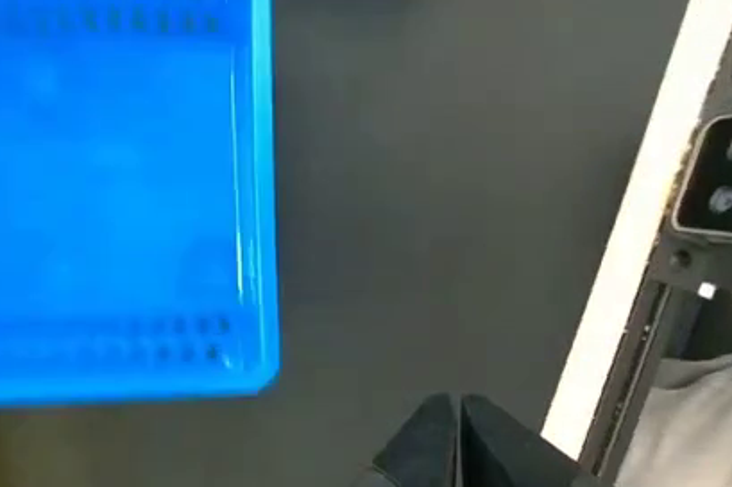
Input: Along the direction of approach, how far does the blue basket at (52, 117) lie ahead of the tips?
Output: 10.4 centimeters
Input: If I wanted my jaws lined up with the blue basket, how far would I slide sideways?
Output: left 12.7 centimeters
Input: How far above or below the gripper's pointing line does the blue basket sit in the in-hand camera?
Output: up 5.2 centimeters
